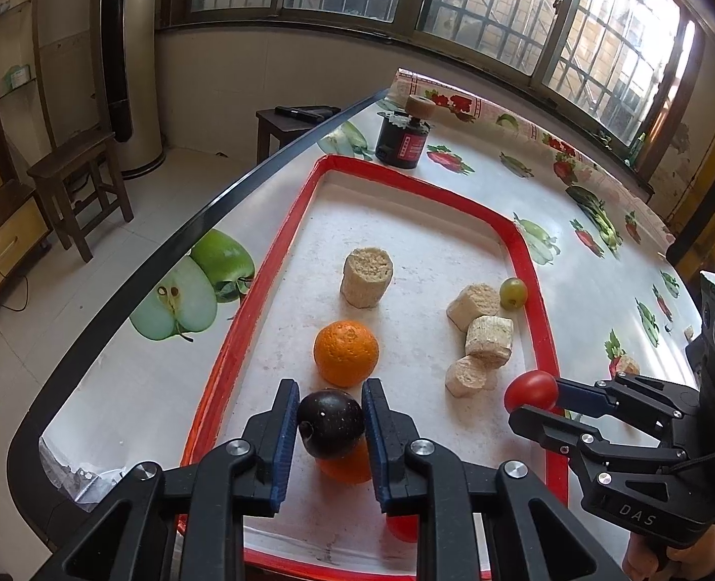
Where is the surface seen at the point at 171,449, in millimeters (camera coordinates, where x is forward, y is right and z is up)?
(119, -91, -78)

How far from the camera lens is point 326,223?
9.92 inches

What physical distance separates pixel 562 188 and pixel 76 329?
5.107 feet

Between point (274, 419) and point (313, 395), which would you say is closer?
point (274, 419)

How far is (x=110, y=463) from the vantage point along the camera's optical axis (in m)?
0.099

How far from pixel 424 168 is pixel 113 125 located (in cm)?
176.8

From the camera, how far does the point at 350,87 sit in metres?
1.232

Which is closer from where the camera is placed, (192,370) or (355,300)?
(192,370)

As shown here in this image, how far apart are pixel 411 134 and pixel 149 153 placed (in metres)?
1.794

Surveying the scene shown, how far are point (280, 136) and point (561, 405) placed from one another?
3.742ft

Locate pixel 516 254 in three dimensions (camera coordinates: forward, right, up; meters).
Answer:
(0.279, 0.158, 0.037)

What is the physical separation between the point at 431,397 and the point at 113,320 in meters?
0.200

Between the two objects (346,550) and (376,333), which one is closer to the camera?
(346,550)

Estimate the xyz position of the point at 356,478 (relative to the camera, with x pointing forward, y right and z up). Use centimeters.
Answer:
(11.8, 0.1, -8.1)

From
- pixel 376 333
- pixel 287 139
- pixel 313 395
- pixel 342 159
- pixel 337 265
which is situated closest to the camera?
pixel 313 395

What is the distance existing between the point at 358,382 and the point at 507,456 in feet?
0.373

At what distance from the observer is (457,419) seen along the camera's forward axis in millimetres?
173

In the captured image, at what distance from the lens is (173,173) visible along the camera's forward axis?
58.77 inches

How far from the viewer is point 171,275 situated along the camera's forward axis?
0.550 ft

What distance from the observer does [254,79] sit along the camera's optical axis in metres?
1.276

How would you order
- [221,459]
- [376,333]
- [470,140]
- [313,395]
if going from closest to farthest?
[221,459] < [313,395] < [376,333] < [470,140]

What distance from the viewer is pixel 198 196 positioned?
55.72 inches

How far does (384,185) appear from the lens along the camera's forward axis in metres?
0.288
